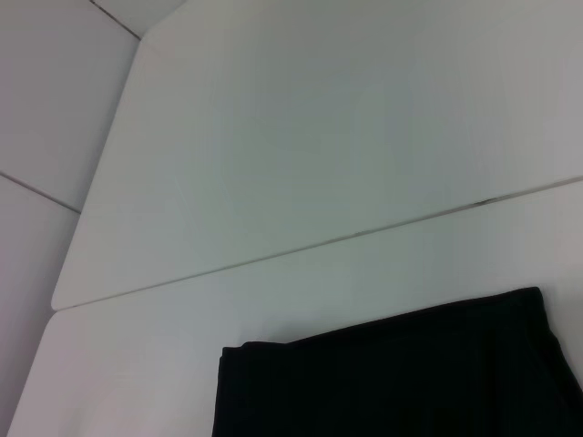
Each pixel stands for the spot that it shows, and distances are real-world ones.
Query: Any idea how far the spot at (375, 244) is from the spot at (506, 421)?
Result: 18 cm
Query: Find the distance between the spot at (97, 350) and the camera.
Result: 71 cm
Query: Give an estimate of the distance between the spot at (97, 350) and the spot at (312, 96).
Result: 42 cm
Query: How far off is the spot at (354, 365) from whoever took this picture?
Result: 42 cm
